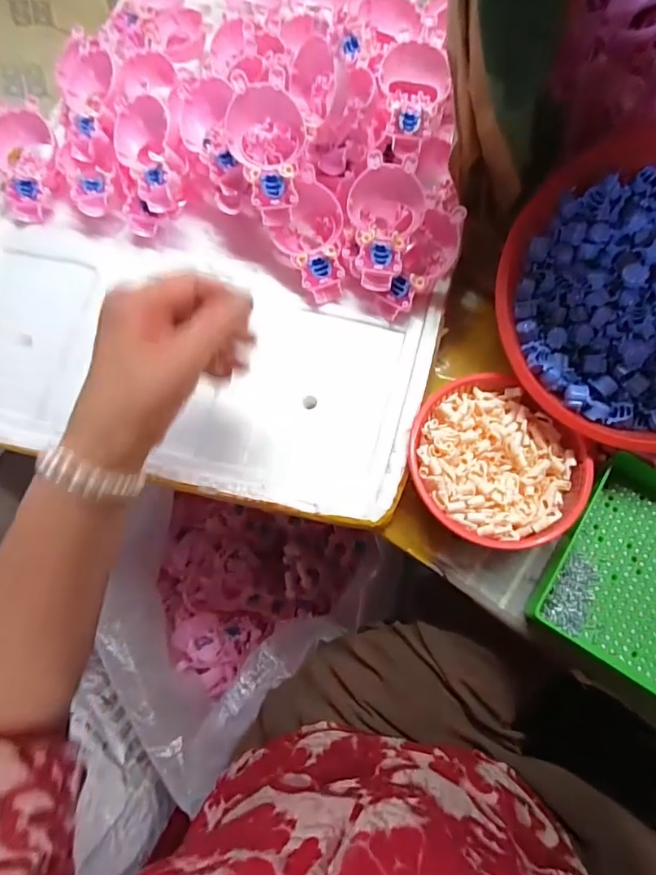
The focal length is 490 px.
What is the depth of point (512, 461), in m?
0.366
